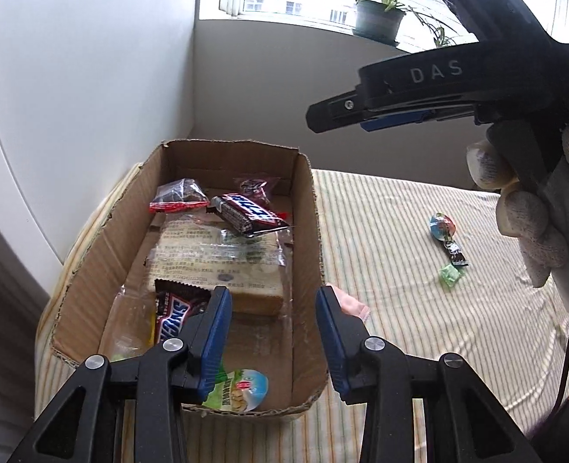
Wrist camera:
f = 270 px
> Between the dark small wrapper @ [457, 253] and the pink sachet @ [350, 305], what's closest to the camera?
The pink sachet.
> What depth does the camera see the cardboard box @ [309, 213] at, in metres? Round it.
0.23 m.
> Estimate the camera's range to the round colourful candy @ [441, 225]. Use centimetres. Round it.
31 cm.
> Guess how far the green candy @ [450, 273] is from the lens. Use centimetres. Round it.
27 cm.
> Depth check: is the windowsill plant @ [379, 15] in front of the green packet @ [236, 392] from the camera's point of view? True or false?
False.
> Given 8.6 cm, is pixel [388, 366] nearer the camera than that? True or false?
True.
